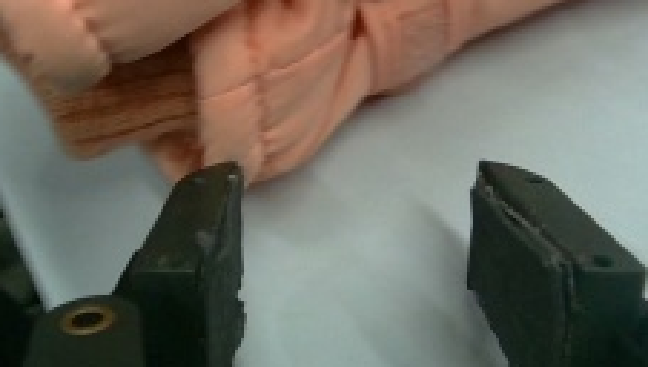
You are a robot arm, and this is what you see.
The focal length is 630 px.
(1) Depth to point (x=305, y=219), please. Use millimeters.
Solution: 145 mm.
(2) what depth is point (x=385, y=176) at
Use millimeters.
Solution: 148 mm.
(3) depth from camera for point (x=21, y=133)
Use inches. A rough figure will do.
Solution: 7 in.
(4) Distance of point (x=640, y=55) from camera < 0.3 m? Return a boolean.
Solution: True
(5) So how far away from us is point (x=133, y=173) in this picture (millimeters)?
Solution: 157 mm.
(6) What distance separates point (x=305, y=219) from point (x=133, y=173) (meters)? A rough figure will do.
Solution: 0.05 m.
